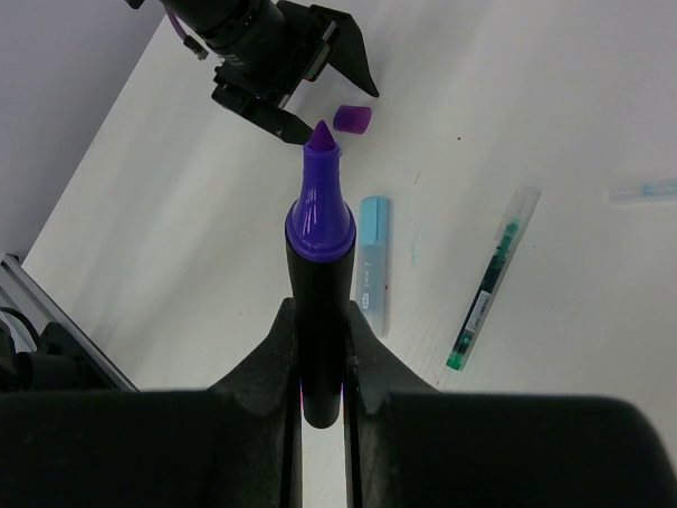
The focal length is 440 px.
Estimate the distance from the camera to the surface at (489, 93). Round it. The camera is 36 cm from the surface at (489, 93).
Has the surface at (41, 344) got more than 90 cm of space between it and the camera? no
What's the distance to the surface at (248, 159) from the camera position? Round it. The surface at (248, 159) sits about 47 cm away.
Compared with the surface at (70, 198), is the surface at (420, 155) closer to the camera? yes
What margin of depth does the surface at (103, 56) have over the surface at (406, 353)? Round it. About 34 cm.
